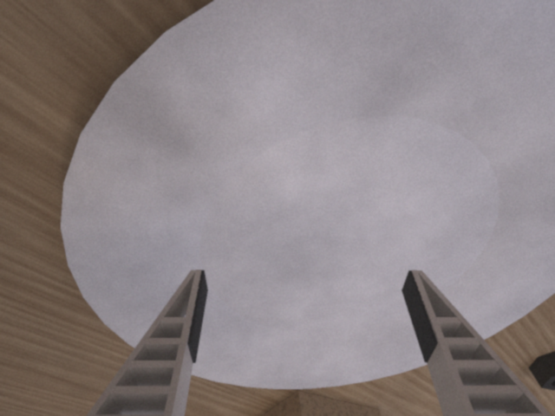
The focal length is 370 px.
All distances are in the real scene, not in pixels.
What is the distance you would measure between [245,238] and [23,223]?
9.6cm

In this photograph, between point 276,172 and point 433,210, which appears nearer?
point 276,172

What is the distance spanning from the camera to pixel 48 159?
142 mm

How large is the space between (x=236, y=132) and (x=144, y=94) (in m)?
0.033

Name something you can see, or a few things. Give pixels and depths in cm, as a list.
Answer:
- plate (322,180): 15.8 cm

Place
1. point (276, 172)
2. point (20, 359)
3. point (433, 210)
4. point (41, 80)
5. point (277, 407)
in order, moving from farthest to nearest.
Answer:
1. point (277, 407)
2. point (20, 359)
3. point (433, 210)
4. point (276, 172)
5. point (41, 80)

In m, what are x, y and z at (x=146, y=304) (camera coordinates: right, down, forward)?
(-0.066, 0.049, 0.187)

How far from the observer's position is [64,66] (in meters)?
0.121

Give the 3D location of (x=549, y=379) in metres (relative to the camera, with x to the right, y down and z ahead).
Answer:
(0.213, 0.134, 0.292)

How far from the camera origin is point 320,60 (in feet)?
0.387

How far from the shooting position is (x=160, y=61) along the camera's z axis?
11.0 cm

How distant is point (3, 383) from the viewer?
242mm

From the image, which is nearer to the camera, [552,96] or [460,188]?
[552,96]

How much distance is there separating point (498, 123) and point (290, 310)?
14.1cm

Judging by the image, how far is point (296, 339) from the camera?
23.5 cm

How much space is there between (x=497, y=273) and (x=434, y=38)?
0.481 feet

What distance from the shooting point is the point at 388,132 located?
0.146m

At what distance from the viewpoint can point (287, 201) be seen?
16.3 centimetres
